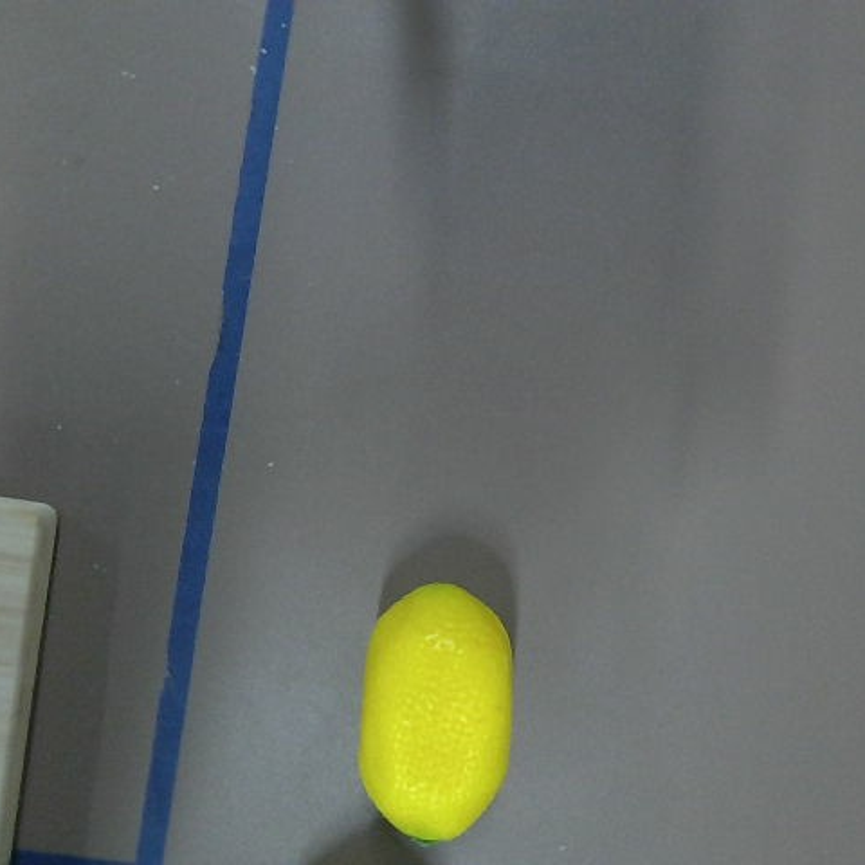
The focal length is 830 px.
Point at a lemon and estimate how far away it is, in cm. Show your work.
Location: (438, 665)
Endpoints: (362, 707), (510, 717)
Apparent span = √((510 - 362)² + (717 - 707)²) = 148 px
Physical span ≈ 4.9 cm
Distance from the camera = focal length · physical span / apparent span = 830 · 4.9 / 148 = 27.5 cm
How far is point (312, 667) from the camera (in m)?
0.309
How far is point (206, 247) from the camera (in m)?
0.304
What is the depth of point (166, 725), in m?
0.306
